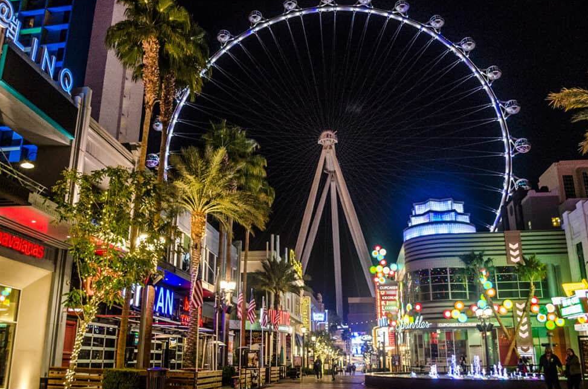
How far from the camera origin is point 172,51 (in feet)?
74.7

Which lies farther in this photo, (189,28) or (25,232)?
(189,28)

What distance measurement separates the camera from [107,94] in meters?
37.9

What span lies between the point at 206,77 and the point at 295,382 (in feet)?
75.3

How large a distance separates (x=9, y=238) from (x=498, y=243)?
5467cm

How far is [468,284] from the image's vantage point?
202 ft

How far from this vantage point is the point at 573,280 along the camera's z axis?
184 ft

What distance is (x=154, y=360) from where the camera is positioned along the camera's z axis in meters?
34.3

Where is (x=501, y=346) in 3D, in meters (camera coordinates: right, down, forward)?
(22.63, 16.55, 58.02)

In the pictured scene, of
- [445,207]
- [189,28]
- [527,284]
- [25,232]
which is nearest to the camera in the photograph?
[25,232]

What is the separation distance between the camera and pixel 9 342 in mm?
20041

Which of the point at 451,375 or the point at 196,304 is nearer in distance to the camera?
the point at 196,304

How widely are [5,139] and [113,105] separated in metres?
7.49

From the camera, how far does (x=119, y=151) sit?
27.8 m

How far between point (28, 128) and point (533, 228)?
58761 millimetres

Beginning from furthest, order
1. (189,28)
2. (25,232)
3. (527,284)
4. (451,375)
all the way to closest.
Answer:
1. (527,284)
2. (451,375)
3. (189,28)
4. (25,232)

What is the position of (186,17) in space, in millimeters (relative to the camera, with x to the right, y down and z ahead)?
(-4674, -7702, 23086)

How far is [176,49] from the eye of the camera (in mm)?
22797

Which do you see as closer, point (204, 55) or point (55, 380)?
point (55, 380)

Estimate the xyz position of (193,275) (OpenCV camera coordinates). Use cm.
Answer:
(-482, 388, 2534)

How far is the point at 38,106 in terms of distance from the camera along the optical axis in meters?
19.9

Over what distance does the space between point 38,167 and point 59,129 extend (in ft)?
6.87

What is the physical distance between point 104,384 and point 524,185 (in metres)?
42.2
